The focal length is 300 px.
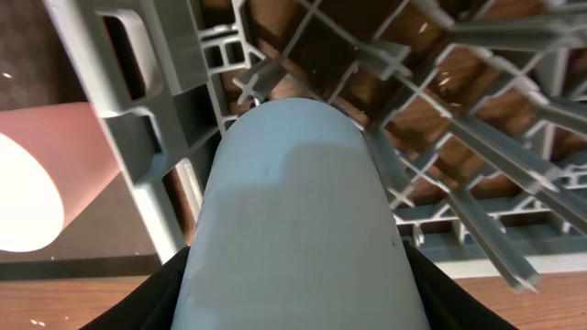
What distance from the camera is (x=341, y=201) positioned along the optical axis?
0.267 ft

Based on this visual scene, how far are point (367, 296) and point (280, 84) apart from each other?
0.151 m

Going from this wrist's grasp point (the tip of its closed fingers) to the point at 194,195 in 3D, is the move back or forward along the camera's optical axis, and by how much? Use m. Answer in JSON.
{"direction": "forward", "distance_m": 0.066}

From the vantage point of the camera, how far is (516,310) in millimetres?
254

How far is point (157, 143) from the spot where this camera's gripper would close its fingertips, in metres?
0.084

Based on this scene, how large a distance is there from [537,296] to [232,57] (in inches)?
12.02

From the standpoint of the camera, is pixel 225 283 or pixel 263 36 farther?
pixel 263 36

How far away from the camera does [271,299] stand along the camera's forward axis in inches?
2.51

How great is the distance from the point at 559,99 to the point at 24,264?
453 mm

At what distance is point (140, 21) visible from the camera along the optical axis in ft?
0.407

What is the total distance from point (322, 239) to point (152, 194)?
0.084 meters

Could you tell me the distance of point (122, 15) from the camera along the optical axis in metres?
0.114

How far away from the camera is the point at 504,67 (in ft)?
0.556

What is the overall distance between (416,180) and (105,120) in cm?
18.9

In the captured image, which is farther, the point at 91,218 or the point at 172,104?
the point at 91,218

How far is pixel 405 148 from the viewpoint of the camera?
0.203 metres

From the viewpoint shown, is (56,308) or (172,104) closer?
(172,104)

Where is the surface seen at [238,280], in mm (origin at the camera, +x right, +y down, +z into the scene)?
(-12, 27, 68)

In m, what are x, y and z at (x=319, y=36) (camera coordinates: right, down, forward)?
(0.018, -0.077, 0.180)

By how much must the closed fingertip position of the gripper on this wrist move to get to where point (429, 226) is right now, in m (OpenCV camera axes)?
(0.105, 0.013, 0.129)

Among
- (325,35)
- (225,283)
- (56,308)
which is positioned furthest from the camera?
(56,308)

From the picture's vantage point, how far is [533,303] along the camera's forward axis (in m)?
0.249

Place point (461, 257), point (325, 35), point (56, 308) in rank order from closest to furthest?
1. point (325, 35)
2. point (461, 257)
3. point (56, 308)

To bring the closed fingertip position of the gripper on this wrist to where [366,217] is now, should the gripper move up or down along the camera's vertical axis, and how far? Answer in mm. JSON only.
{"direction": "up", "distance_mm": 20}

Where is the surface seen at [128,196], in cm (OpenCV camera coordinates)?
(-13.2, 2.7, 24.1)

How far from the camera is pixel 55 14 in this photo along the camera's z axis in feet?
0.308

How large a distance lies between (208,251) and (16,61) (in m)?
0.230
